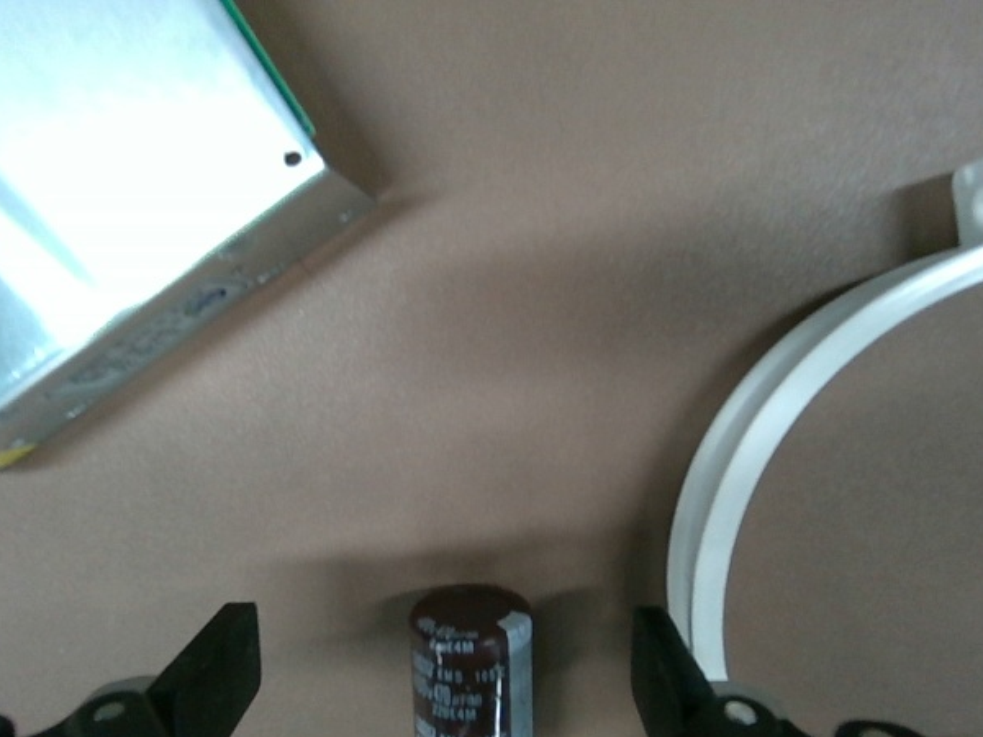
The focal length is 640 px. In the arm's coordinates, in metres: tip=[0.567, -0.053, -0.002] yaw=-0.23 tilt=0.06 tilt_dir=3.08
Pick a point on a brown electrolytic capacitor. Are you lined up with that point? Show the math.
Brown electrolytic capacitor: at (472, 690)
Going straight down, the gripper lands at: (445, 640)
Gap right in the image ≈ 0.008 m
Gap up in the image ≈ -0.001 m
Image right, in the arm's axes = (cos(yaw), sin(yaw)) = (cos(-0.23), sin(-0.23)) = (0.974, -0.228)
Image up, in the arm's axes = (-sin(yaw), cos(yaw)) = (0.228, 0.974)
Move = gap right × image right + gap up × image up = 0.008 × (0.974, -0.228) + (-0.001) × (0.228, 0.974) = (0.008, -0.003) m
Goal = tip + move = (0.567, -0.053) + (0.008, -0.003) = (0.575, -0.056) m
Length of the move = √(0.008² + (-0.003)²) = 0.009 m
Lined up (within 0.02 m)? 0.009 < 0.02, so yes
